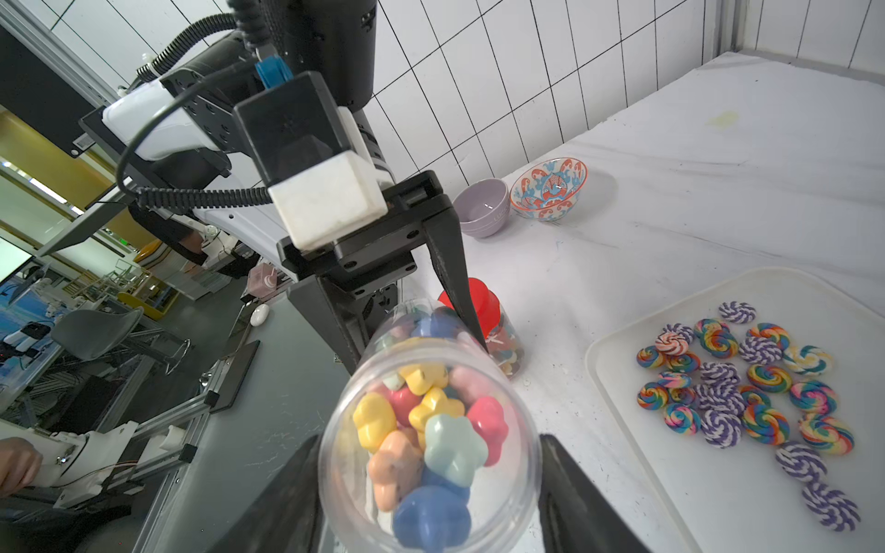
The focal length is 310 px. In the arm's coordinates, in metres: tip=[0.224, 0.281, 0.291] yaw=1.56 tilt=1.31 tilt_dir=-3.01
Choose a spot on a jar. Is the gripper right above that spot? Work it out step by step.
Jar: pixel (431, 446)
Going straight down, the gripper lands at: (431, 452)
Gap right in the picture ≈ 0.006 m
Gap up in the picture ≈ -0.003 m
Picture right, in the arm's axes = (cos(yaw), sin(yaw)) = (cos(1.56), sin(1.56)) = (0.011, 1.000)
Picture up, in the arm's axes = (-sin(yaw), cos(yaw)) = (-1.000, 0.011)
Move = gap right × picture right + gap up × picture up = 0.006 × (0.011, 1.000) + (-0.003) × (-1.000, 0.011) = (0.003, 0.006) m
New position = tip + move = (0.224, 0.281) + (0.003, 0.006) = (0.227, 0.287) m
Distance to move = √(0.003² + 0.006²) = 0.007 m
Lined up (within 0.02 m)? 0.007 < 0.02, so yes
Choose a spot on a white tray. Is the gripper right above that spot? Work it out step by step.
White tray: pixel (733, 502)
Going straight down, the gripper lands at: (431, 452)
Gap right in the picture ≈ 0.132 m
Gap up in the picture ≈ 0.030 m (measured in the arm's xy plane; from this camera angle, the point appears below the landing spot)
Picture right, in the arm's axes = (cos(yaw), sin(yaw)) = (cos(1.56), sin(1.56)) = (0.011, 1.000)
Picture up, in the arm's axes = (-sin(yaw), cos(yaw)) = (-1.000, 0.011)
Move = gap right × picture right + gap up × picture up = 0.132 × (0.011, 1.000) + 0.030 × (-1.000, 0.011) = (-0.029, 0.132) m
New position = tip + move = (0.224, 0.281) + (-0.029, 0.132) = (0.195, 0.413) m
Distance to move = √((-0.029)² + 0.132²) = 0.135 m
Lined up (within 0.02 m)? 0.135 ≥ 0.02, so no
